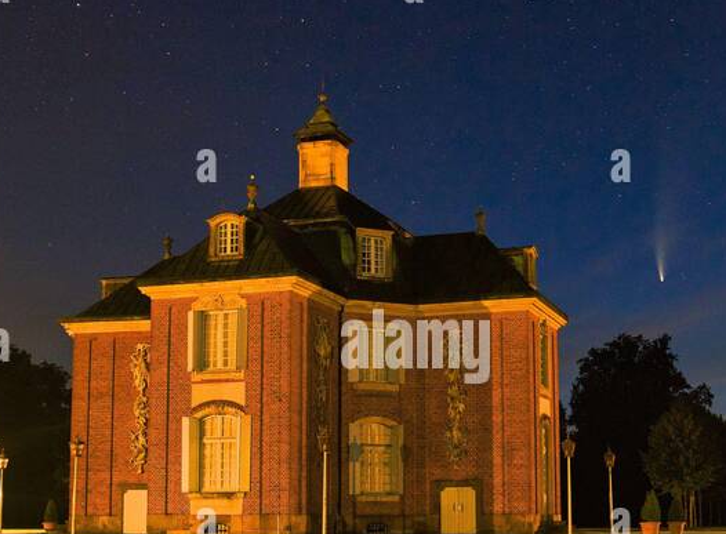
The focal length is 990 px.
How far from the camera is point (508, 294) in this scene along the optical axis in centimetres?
4822

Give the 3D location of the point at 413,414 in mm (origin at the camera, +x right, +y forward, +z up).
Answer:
(2493, 48201, -7293)

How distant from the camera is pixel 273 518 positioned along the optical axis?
42.2 meters

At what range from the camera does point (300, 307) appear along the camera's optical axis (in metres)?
44.6

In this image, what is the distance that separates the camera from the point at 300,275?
44366 mm

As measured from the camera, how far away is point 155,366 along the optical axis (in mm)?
46703

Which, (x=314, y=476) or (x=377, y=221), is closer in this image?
(x=314, y=476)

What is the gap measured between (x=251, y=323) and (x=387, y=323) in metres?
7.67

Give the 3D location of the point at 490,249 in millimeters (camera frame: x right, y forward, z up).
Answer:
(6696, 52055, 841)

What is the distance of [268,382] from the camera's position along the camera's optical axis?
143ft

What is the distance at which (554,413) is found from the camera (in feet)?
169

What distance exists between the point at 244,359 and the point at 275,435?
375 cm

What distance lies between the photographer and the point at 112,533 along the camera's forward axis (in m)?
48.6

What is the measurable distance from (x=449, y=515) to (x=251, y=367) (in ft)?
39.9

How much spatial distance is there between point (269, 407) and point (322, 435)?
3.25 metres

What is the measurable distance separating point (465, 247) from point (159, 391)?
57.1 feet

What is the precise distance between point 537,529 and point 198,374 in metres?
17.8

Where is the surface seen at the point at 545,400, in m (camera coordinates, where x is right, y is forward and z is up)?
(9.37, 49.86, -6.86)

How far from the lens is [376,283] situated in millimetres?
50155
